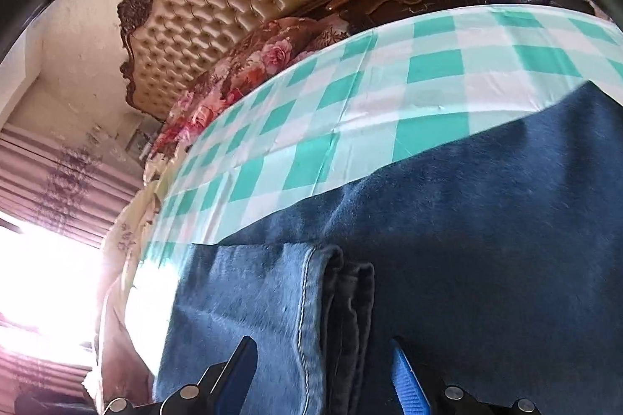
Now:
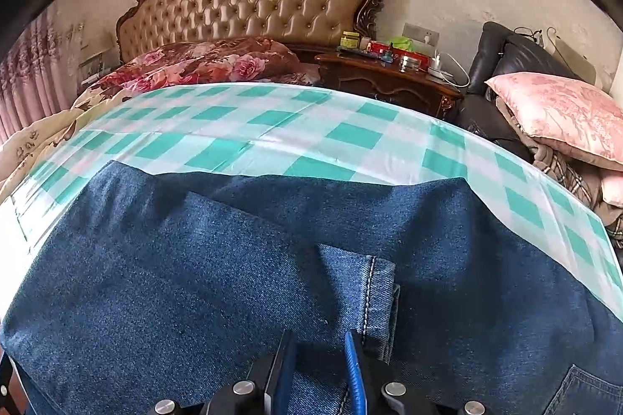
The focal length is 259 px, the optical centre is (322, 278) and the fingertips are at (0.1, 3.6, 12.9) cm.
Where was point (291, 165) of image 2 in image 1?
[395, 138]
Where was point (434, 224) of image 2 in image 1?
[592, 163]
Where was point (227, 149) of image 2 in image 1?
[315, 149]
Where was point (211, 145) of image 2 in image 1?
[296, 153]
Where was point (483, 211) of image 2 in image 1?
out of view
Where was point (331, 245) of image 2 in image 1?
[493, 236]
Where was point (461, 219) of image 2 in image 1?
[616, 142]
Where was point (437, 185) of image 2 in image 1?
[572, 104]
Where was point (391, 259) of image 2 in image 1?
[564, 232]
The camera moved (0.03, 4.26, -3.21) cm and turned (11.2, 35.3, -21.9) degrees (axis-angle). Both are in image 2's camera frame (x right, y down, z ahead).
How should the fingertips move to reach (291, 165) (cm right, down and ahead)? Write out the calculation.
In image 1: (395, 138)
Lens distortion: noticeable, but triangulation still works here
Without the rotation = (395, 138) rotated by (-11.2, -35.3, 21.9) degrees = (269, 204)
Disparity in y = 204 - 165 = 39 px
Pixels from centre = 204 - 278 = -74 px
Depth = (focal length × move down - pixels from centre × move ahead) / disparity = (259 × 4.26 - (-74) × (-3.21)) / 39 = (1103.34 - 237.54) / 39 = 865.8 / 39 = 22.2 cm
Right of the camera ≈ -2.9 cm
Down from the camera ≈ -10.4 cm
From the fingertips = (right, down, depth) - fingertips = (-2.9, -10.4, 22.2) - (0.1, 3.6, 12.9) = (-3.0, -14.0, 9.3) cm
Would closing now pinch that exact spot? no
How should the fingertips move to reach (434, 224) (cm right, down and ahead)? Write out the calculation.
In image 1: (592, 163)
Lens distortion: noticeable, but triangulation still works here
Without the rotation = (592, 163) rotated by (-11.2, -35.3, 21.9) degrees = (377, 292)
Disparity in y = 292 - 224 = 68 px
Pixels from centre = 292 - 278 = 14 px
Depth = (focal length × move down - pixels from centre × move ahead) / disparity = (259 × 4.26 - 14 × (-3.21)) / 68 = (1103.34 - (-44.94)) / 68 = 1148.28 / 68 = 16.9 cm
Right of the camera ≈ 7.9 cm
Down from the camera ≈ -3.8 cm
From the fingertips = (right, down, depth) - fingertips = (7.9, -3.8, 16.9) - (0.1, 3.6, 12.9) = (7.8, -7.4, 4.0) cm
Would closing now pinch that exact spot? no
